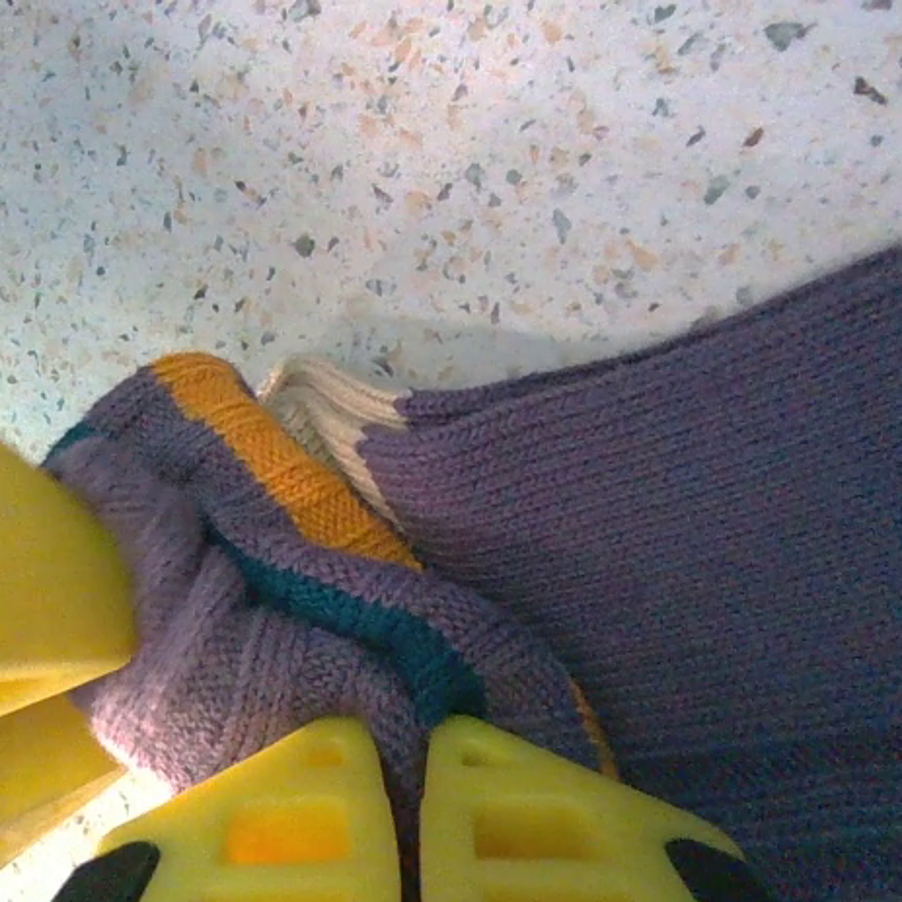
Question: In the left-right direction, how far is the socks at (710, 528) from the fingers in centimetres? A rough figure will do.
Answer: Right by 4 centimeters.

